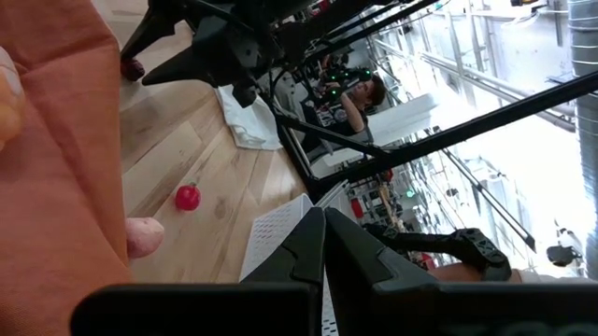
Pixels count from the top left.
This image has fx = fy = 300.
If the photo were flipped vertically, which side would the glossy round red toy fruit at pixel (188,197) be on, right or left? Left.
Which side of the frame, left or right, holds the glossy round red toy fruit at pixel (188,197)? Left.
